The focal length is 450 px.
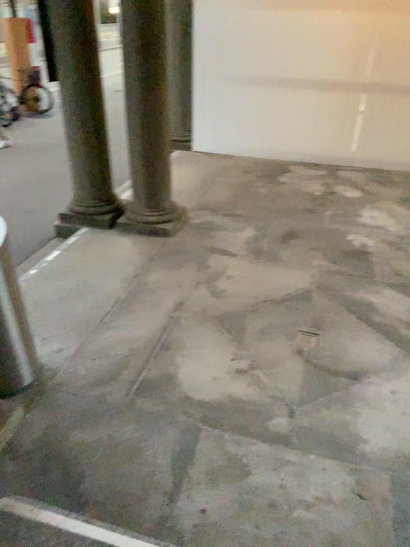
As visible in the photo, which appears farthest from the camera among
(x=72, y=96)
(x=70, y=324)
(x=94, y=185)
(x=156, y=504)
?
(x=94, y=185)

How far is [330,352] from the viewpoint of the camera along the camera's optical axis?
3.13m

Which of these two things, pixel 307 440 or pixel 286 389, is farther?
pixel 286 389

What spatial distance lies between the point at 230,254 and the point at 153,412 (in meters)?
2.00

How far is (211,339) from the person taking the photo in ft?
10.6

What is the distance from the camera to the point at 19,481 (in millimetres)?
2266

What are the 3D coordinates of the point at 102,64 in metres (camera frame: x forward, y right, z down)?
(4.16, -0.93, -1.87)

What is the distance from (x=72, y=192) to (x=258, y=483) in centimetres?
351

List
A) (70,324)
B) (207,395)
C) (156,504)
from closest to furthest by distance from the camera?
(156,504) < (207,395) < (70,324)

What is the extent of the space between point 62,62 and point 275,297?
9.50ft

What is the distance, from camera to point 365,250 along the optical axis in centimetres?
441

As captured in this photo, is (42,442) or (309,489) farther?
(42,442)

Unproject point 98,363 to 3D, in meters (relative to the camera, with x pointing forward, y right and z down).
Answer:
(3.00, -0.70, 0.63)

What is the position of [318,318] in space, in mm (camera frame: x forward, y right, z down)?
(3463, 872, 389)

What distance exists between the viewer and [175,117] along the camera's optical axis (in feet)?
14.1

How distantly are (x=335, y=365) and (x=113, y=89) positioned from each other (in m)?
3.12

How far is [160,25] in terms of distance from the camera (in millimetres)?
3871

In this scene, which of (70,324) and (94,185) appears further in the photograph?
(94,185)

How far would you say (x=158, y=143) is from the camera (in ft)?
14.2

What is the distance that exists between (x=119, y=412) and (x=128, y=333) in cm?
74

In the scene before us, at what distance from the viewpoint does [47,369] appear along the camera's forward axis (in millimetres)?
2916

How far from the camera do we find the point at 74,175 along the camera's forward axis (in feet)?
15.4

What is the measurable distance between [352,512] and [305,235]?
2.96m
